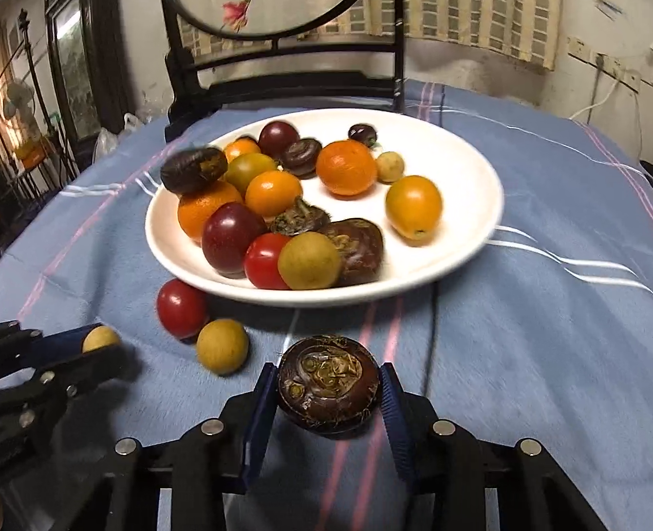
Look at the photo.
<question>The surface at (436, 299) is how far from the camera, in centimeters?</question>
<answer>Its depth is about 15.5 cm.</answer>
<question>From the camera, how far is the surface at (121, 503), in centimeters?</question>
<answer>Somewhere near 3.9 cm.</answer>
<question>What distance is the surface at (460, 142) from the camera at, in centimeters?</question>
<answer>It's 22.3 cm away.</answer>
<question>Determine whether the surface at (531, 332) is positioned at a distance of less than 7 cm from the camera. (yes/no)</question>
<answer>no</answer>
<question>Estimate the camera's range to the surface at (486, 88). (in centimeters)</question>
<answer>It's about 80.4 cm away.</answer>
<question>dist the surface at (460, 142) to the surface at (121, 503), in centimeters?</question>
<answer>I'd say 29.0 cm.</answer>
